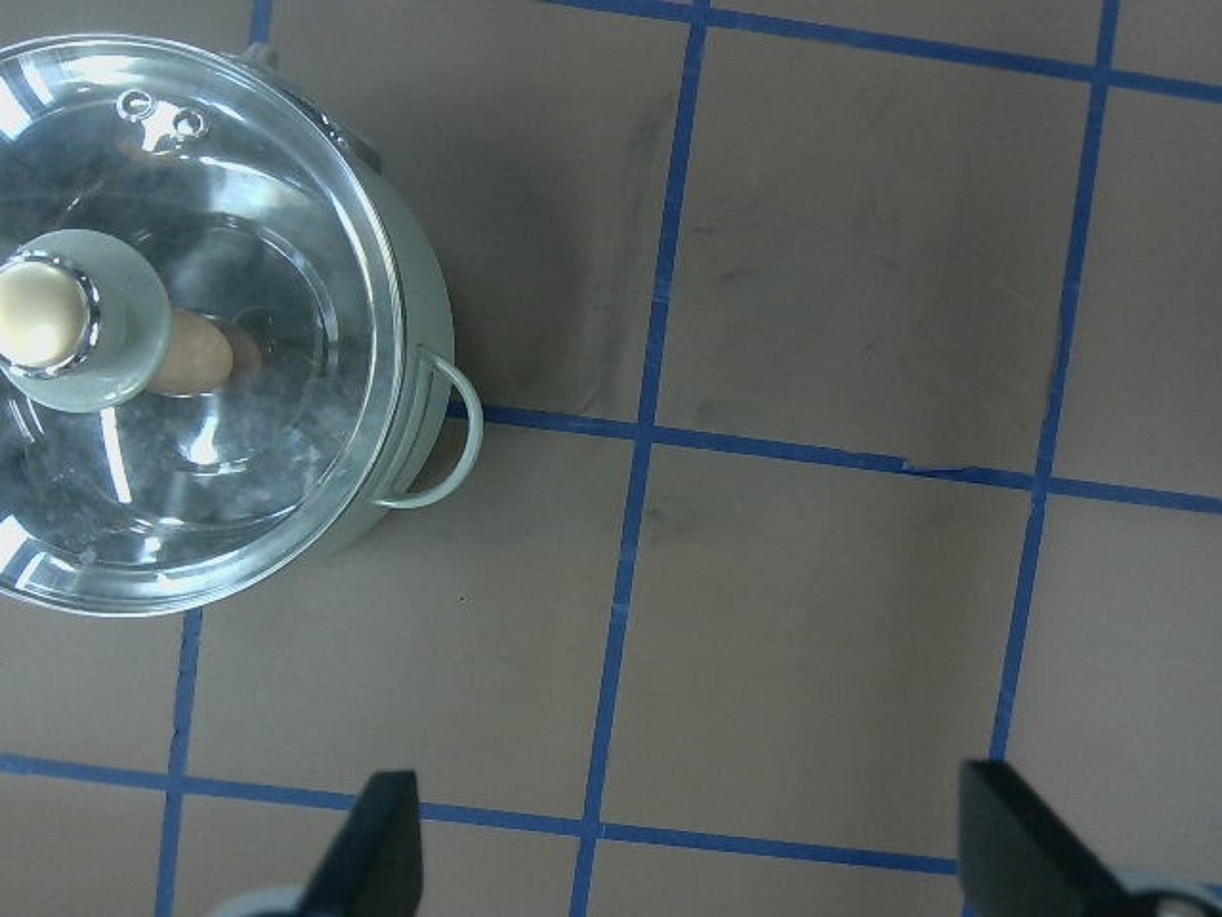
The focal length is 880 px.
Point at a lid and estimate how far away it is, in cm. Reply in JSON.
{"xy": [176, 201], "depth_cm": 43.5}
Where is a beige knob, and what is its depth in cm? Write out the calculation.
Pixel: (44, 306)
Endpoints: (44, 264), (44, 367)
Size in the image = 367 - 264 = 103 px
True size ≈ 3.6 cm
Distance from the camera = focal length · true size / size in the image = 880 · 3.6 / 103 = 30.8 cm
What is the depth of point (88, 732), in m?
0.509
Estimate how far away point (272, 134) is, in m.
0.369
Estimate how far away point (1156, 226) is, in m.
0.510
